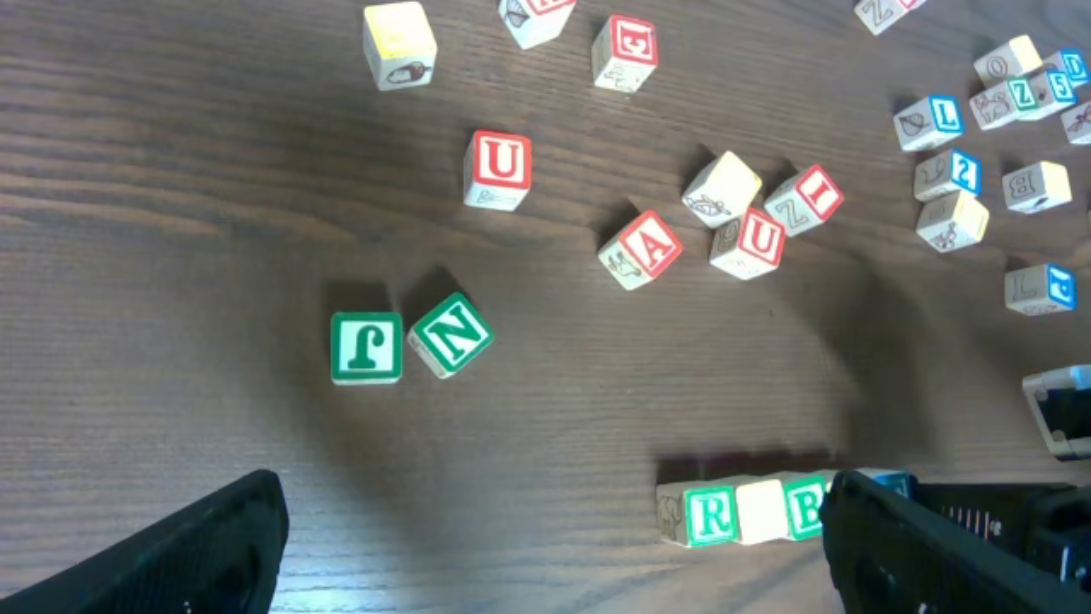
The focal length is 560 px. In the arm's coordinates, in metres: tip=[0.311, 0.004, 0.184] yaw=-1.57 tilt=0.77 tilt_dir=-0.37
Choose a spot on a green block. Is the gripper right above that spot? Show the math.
Green block: at (365, 333)
Spot straight below the gripper: (417, 466)
Offset right in the picture ≈ -0.030 m
Offset up in the picture ≈ 0.059 m
Picture right, in the arm's axes = (cos(yaw), sin(yaw)) = (cos(-1.57), sin(-1.57)) = (0.001, -1.000)
Picture up, in the arm's axes = (-sin(yaw), cos(yaw)) = (1.000, 0.001)
Move = offset right × picture right + offset up × picture up = -0.030 × (0.001, -1.000) + 0.059 × (1.000, 0.001) = (0.059, 0.030) m
Target = tip + move = (0.311, 0.004) + (0.059, 0.030) = (0.370, 0.034) m
Distance to move = √(0.059² + 0.030²) = 0.066 m
Lined up (within 0.02 m)? 0.066 ≥ 0.02, so no
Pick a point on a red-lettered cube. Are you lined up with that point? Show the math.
Red-lettered cube: at (498, 171)
Spot straight below the gripper: (417, 466)
Offset right in the picture ≈ 0.027 m
Offset up in the picture ≈ 0.147 m
Picture right, in the arm's axes = (cos(yaw), sin(yaw)) = (cos(-1.57), sin(-1.57)) = (0.001, -1.000)
Picture up, in the arm's axes = (-sin(yaw), cos(yaw)) = (1.000, 0.001)
Move = offset right × picture right + offset up × picture up = 0.027 × (0.001, -1.000) + 0.147 × (1.000, 0.001) = (0.147, -0.027) m
Target = tip + move = (0.311, 0.004) + (0.147, -0.027) = (0.458, -0.023) m
Distance to move = √(0.147² + (-0.027)²) = 0.149 m
Lined up (within 0.02 m)? 0.149 ≥ 0.02, so no
